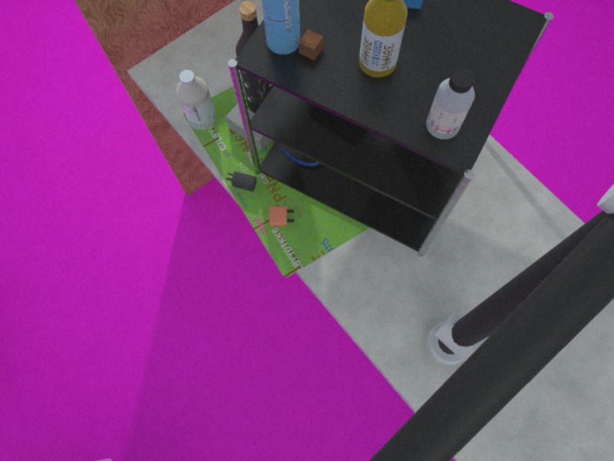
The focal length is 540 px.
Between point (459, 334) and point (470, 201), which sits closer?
point (459, 334)

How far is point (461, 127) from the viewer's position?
2.625 ft

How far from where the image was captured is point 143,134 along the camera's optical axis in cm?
229.0

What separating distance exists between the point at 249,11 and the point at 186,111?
29.3cm

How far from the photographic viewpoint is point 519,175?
1194 mm

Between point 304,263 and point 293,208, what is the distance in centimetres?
12.5

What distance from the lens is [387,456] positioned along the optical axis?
1.572ft

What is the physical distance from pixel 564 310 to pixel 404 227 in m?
0.721

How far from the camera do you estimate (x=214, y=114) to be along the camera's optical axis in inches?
48.54

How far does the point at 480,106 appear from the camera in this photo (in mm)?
812

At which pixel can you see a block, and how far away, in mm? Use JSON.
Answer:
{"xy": [311, 44], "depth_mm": 820}

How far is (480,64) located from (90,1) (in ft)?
2.837

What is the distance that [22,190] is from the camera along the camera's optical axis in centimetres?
221.5

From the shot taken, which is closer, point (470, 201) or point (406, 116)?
point (406, 116)

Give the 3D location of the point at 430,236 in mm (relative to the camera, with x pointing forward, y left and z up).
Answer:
(1018, -231, -11)

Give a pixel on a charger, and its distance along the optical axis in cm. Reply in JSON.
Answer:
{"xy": [242, 180], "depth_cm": 116.5}

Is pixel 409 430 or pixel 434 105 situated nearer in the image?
pixel 409 430

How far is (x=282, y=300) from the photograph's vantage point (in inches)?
80.53

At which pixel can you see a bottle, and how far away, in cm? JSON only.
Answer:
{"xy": [196, 101], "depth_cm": 113.9}

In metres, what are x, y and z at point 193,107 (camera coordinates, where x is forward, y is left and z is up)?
(1.158, 0.243, 0.261)
